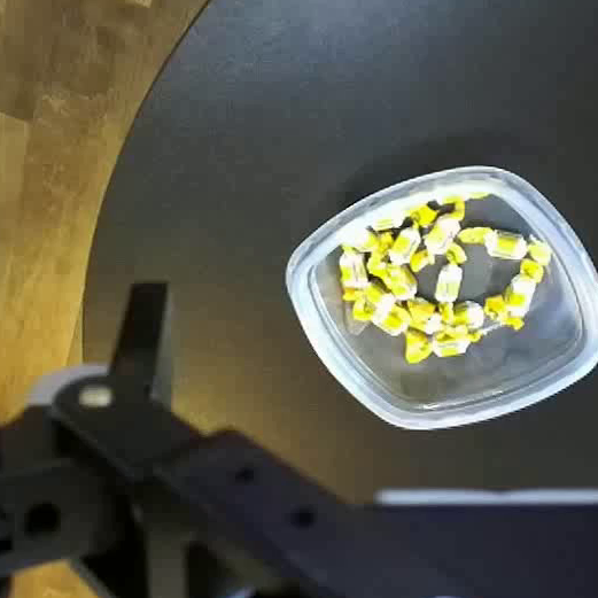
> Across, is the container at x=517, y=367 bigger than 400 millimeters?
No
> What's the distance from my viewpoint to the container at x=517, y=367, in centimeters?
Roughly 56.7 centimeters
